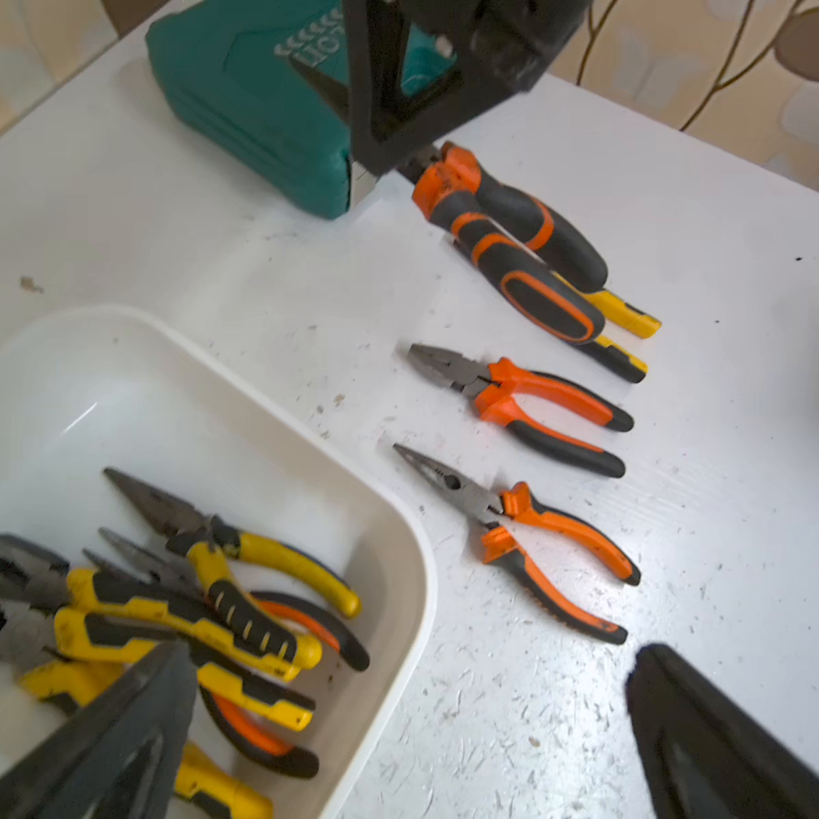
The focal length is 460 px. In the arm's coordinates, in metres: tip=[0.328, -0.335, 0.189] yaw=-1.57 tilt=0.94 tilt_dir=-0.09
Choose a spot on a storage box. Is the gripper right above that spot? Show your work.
Storage box: at (58, 396)
Where the gripper would land: (378, 656)
Gap right in the picture ≈ -0.191 m
Gap up in the picture ≈ 0.128 m
Picture right, in the arm's axes = (cos(yaw), sin(yaw)) = (cos(-1.57), sin(-1.57)) = (0.001, -1.000)
Picture up, in the arm's axes = (-sin(yaw), cos(yaw)) = (1.000, 0.001)
Move = gap right × picture right + gap up × picture up = -0.191 × (0.001, -1.000) + 0.128 × (1.000, 0.001) = (0.128, 0.191) m
Target = tip + move = (0.328, -0.335) + (0.128, 0.191) = (0.456, -0.144) m
Distance to move = √(0.128² + 0.191²) = 0.230 m
Lined up (within 0.02 m)? 0.230 ≥ 0.02, so no
